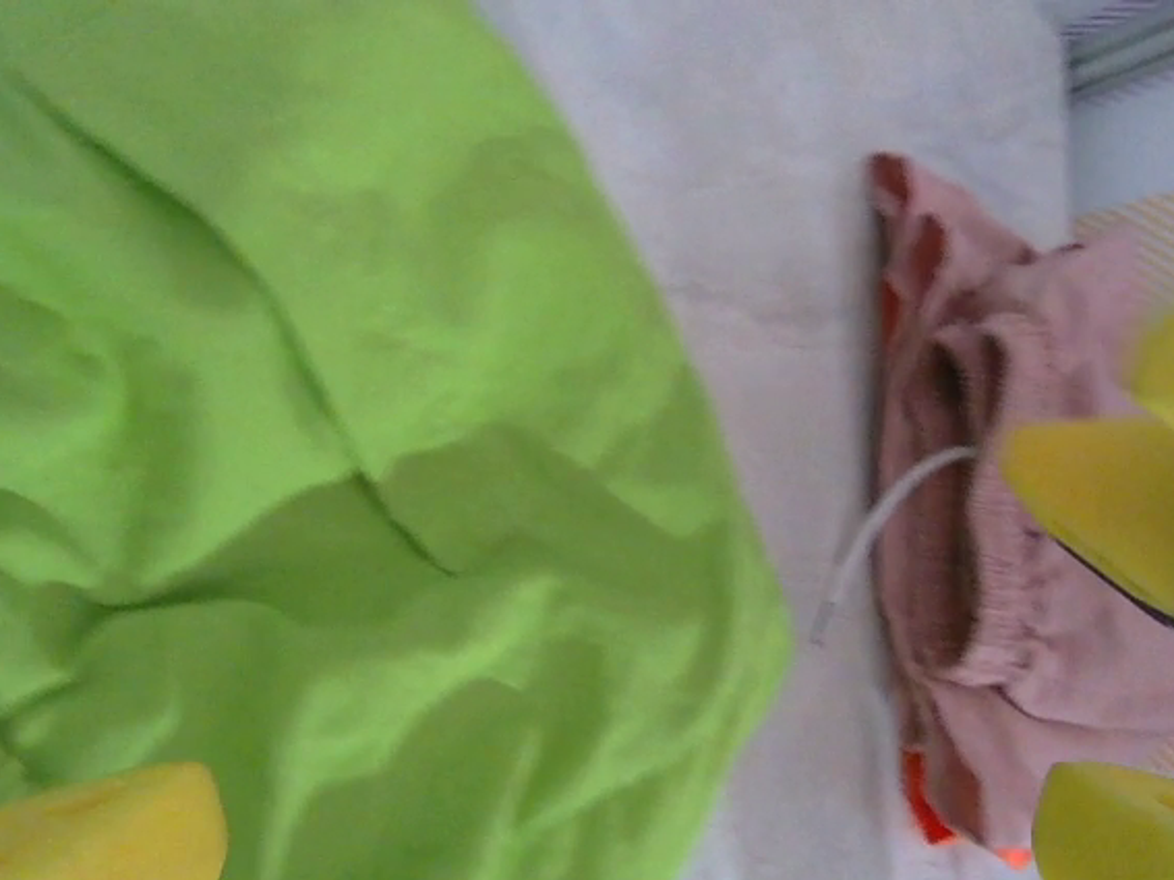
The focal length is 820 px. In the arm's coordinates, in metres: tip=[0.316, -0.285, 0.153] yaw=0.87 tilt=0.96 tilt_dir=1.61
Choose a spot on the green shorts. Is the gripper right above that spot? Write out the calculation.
Green shorts: at (344, 477)
Going straight down, the gripper lands at: (303, 733)
Gap right in the picture ~ 0.013 m
Gap up in the picture ~ 0.051 m
Picture right, in the arm's axes = (cos(yaw), sin(yaw)) = (cos(0.87), sin(0.87)) = (0.645, 0.764)
Picture up, in the arm's axes = (-sin(yaw), cos(yaw)) = (-0.764, 0.645)
Move = gap right * picture right + gap up * picture up = 0.013 * (0.645, 0.764) + 0.051 * (-0.764, 0.645) = (-0.031, 0.043) m
New position = tip + move = (0.316, -0.285) + (-0.031, 0.043) = (0.285, -0.242) m
Length of the move = sqrt((-0.031)**2 + 0.043**2) = 0.053 m
Lined up (within 0.02 m)? 0.053 >= 0.02, so no
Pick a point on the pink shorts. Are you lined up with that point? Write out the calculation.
Pink shorts: at (1007, 580)
Going straight down, the gripper lands at: (303, 733)
Gap right in the picture ~ 0.304 m
Gap up in the picture ~ 0.032 m
Picture right, in the arm's axes = (cos(yaw), sin(yaw)) = (cos(0.87), sin(0.87)) = (0.645, 0.764)
Picture up, in the arm's axes = (-sin(yaw), cos(yaw)) = (-0.764, 0.645)
Move = gap right * picture right + gap up * picture up = 0.304 * (0.645, 0.764) + 0.032 * (-0.764, 0.645) = (0.172, 0.253) m
New position = tip + move = (0.316, -0.285) + (0.172, 0.253) = (0.488, -0.032) m
Length of the move = sqrt(0.172**2 + 0.253**2) = 0.306 m
Lined up (within 0.02 m)? 0.306 >= 0.02, so no
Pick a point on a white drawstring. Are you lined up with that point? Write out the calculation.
White drawstring: at (895, 497)
Going straight down, the gripper lands at: (303, 733)
Gap right in the picture ~ 0.281 m
Gap up in the picture ~ 0.071 m
Picture right, in the arm's axes = (cos(yaw), sin(yaw)) = (cos(0.87), sin(0.87)) = (0.645, 0.764)
Picture up, in the arm's axes = (-sin(yaw), cos(yaw)) = (-0.764, 0.645)
Move = gap right * picture right + gap up * picture up = 0.281 * (0.645, 0.764) + 0.071 * (-0.764, 0.645) = (0.127, 0.260) m
New position = tip + move = (0.316, -0.285) + (0.127, 0.260) = (0.443, -0.025) m
Length of the move = sqrt(0.127**2 + 0.260**2) = 0.289 m
Lined up (within 0.02 m)? 0.289 >= 0.02, so no
